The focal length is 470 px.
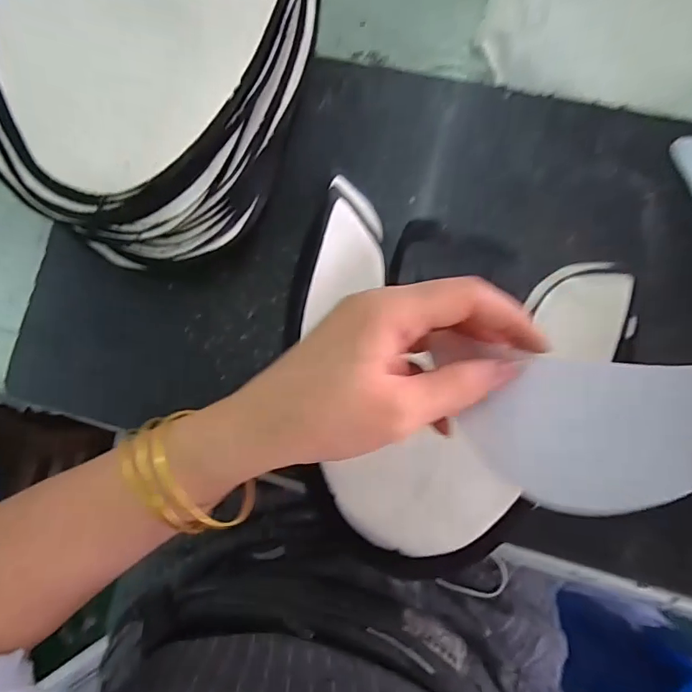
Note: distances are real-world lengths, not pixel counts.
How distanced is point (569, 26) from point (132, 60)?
1.027 feet

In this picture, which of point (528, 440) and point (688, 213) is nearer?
point (528, 440)

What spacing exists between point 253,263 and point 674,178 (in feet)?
0.923

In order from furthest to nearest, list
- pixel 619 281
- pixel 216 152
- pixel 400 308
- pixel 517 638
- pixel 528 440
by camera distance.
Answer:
1. pixel 517 638
2. pixel 619 281
3. pixel 216 152
4. pixel 528 440
5. pixel 400 308

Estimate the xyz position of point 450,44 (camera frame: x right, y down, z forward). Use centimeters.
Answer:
(7.6, -23.4, 39.3)

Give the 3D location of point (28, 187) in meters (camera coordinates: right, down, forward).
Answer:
(-0.196, -0.097, 0.266)

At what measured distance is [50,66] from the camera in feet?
0.865

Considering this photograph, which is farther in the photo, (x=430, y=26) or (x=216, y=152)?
(x=430, y=26)

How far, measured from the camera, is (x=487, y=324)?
0.651 feet

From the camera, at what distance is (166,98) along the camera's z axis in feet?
0.895

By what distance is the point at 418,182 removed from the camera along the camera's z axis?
1.113 feet

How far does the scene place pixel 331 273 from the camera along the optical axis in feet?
1.019

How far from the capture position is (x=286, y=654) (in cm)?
27.2

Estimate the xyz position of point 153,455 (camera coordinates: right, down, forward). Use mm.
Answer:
(-83, 47, 187)

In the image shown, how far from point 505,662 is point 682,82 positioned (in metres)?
0.448

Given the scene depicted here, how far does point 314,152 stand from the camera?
333 millimetres

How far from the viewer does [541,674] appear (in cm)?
39.2

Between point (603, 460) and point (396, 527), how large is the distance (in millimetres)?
122

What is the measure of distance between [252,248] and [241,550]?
0.241 m

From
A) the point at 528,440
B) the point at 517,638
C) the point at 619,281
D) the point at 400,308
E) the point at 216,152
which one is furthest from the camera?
the point at 517,638

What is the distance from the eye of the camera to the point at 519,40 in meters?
0.379

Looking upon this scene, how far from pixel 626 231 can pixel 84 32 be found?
0.360 metres
